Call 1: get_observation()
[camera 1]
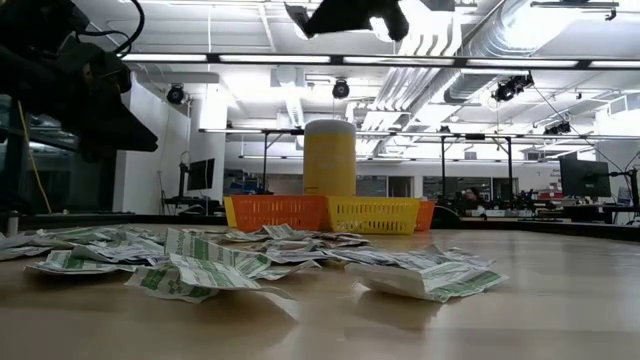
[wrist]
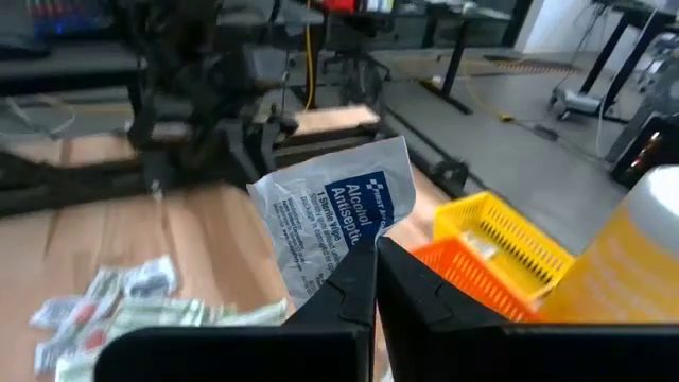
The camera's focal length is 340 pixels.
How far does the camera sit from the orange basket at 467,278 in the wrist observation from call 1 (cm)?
about 39.9 centimeters

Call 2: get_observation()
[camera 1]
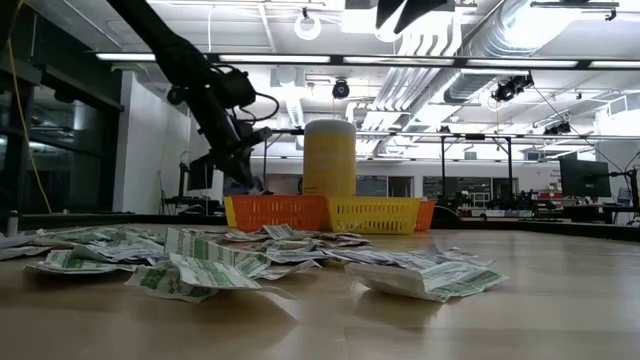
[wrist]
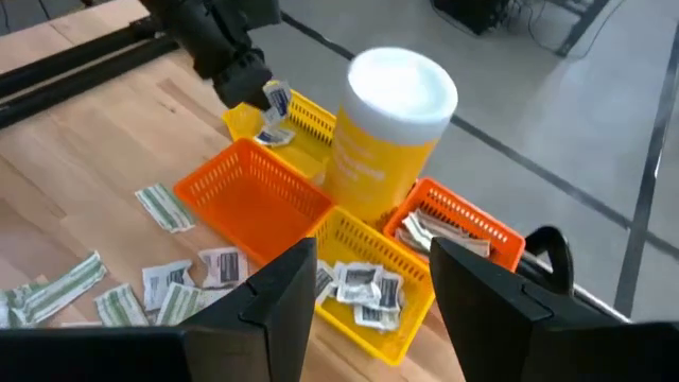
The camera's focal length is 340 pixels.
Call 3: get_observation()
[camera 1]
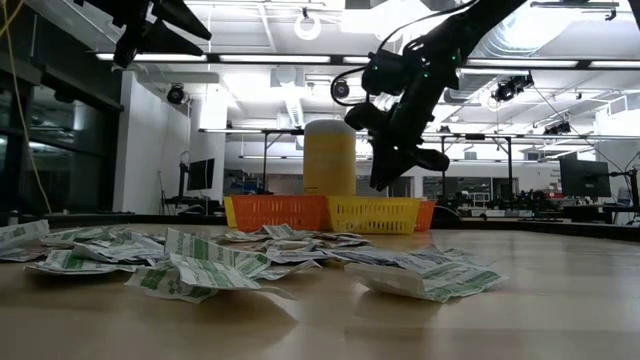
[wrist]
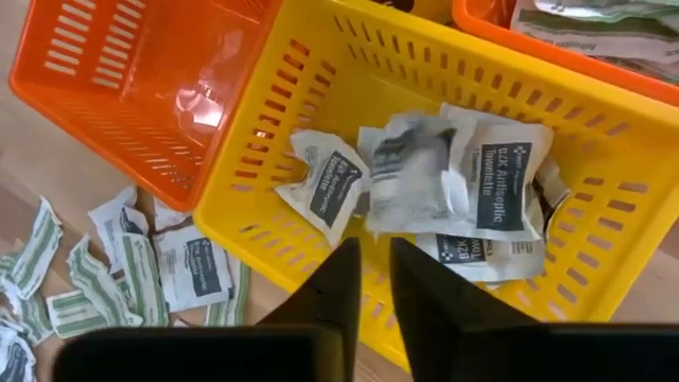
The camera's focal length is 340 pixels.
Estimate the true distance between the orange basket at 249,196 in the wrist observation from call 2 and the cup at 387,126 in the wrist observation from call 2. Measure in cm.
about 24.2 centimeters

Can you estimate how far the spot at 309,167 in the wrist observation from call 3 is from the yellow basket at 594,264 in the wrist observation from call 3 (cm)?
about 13.3 centimeters

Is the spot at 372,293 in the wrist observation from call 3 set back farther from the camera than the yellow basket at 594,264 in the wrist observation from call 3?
yes

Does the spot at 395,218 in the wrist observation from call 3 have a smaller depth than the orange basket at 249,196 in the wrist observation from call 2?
yes

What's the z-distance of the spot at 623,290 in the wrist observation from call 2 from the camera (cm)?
about 151.7 centimeters

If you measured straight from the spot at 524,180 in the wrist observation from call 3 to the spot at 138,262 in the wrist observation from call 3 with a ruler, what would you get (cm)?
about 23.9 centimeters

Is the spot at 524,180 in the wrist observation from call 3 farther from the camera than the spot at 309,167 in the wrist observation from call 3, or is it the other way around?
the spot at 309,167 in the wrist observation from call 3

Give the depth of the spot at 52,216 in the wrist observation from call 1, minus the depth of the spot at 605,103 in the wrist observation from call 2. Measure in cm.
-194.1 centimeters

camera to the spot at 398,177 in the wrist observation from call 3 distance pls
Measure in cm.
about 15.6 centimeters

